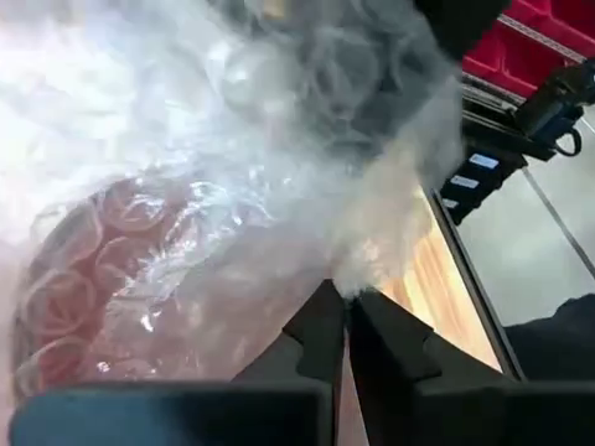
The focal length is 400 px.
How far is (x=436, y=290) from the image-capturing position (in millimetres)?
290

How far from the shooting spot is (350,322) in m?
0.091

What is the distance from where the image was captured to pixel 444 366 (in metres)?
0.061

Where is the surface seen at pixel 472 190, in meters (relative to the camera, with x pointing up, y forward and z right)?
(0.050, 0.600, 0.266)

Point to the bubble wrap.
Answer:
(360, 254)

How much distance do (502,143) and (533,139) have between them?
4.8 cm

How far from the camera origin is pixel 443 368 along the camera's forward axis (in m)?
0.060

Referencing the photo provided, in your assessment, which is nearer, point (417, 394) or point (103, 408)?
point (103, 408)

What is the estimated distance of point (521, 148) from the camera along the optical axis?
54.7 centimetres

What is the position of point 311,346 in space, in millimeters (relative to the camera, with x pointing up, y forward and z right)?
(-21, 68, 2)

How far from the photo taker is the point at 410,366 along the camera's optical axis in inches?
2.41

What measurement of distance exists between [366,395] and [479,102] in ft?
1.806

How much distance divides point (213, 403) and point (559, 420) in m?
0.031

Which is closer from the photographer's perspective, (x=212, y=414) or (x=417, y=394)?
(x=212, y=414)

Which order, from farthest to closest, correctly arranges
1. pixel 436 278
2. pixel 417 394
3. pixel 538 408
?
pixel 436 278 → pixel 417 394 → pixel 538 408

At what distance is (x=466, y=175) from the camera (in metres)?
0.575

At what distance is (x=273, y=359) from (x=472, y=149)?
55.0cm

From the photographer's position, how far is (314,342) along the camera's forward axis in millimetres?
69
